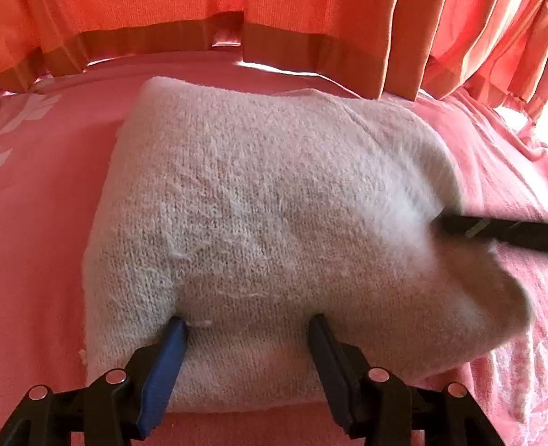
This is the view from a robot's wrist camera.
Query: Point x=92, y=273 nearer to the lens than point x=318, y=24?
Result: yes
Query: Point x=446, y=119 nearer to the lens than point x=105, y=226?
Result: no
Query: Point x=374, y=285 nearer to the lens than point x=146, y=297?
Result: no
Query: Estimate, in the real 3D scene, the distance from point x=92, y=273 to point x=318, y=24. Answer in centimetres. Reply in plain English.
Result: I'd say 44.5 cm.
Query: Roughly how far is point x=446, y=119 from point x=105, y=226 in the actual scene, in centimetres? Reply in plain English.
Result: Around 51.3 cm.
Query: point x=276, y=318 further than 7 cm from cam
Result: yes
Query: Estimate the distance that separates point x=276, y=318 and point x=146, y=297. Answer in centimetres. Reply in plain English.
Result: Roughly 5.3 cm.
